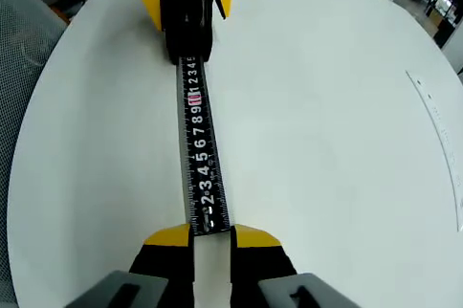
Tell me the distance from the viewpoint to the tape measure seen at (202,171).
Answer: 5.3 inches
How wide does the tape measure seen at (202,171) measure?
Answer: 0.9 inches
